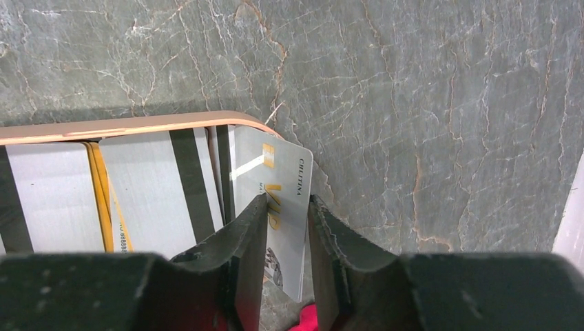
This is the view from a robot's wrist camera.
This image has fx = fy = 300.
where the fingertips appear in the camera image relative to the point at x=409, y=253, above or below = above
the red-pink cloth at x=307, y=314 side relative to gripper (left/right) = right
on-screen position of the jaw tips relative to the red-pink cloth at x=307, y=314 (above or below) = above
